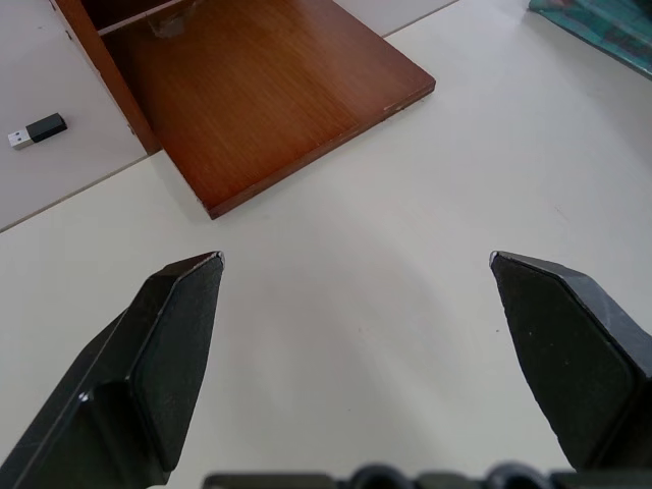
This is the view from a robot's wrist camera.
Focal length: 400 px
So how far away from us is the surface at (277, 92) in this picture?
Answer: 258 mm.
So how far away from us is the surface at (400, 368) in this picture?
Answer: 171 mm.
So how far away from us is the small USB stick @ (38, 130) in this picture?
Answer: 259 mm.
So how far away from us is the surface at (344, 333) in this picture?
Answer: 181 mm.
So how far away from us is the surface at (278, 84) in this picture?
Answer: 262 mm.
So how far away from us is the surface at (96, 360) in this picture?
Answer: 61 mm.
